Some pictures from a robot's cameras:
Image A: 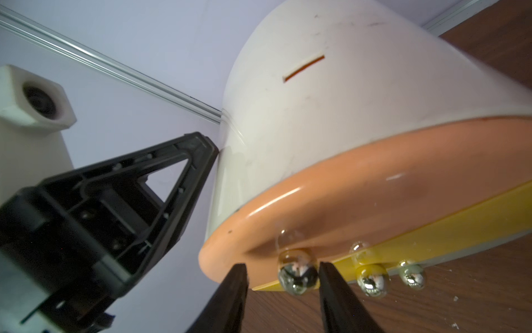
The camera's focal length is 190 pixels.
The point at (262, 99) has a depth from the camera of ten centimetres.
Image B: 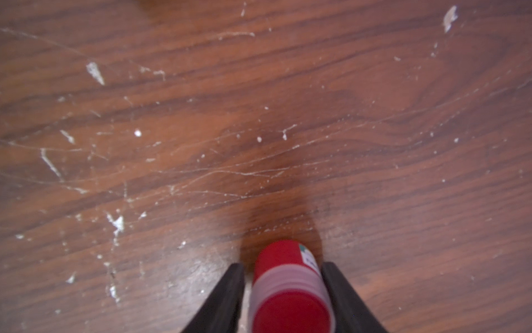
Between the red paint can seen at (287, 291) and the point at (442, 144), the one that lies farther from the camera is the point at (442, 144).
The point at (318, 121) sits ten centimetres from the camera.
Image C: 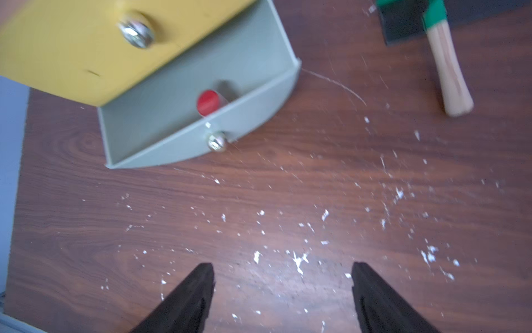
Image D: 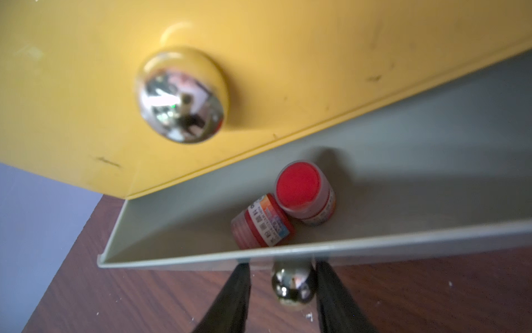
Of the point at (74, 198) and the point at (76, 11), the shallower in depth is the point at (76, 11).
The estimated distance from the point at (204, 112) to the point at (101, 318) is thirty-three centimetres.
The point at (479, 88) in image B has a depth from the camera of nine centimetres.
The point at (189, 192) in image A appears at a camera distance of eleven centimetres.
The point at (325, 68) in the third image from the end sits nine centimetres from the camera.
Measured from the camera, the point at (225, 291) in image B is seven centimetres away.
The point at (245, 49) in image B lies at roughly nine centimetres from the camera.
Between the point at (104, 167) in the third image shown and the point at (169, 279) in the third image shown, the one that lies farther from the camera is the point at (104, 167) in the third image shown.
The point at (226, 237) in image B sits ten centimetres from the camera.
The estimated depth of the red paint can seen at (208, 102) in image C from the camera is twenty-three centimetres.
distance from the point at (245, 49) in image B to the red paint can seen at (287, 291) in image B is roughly ten centimetres
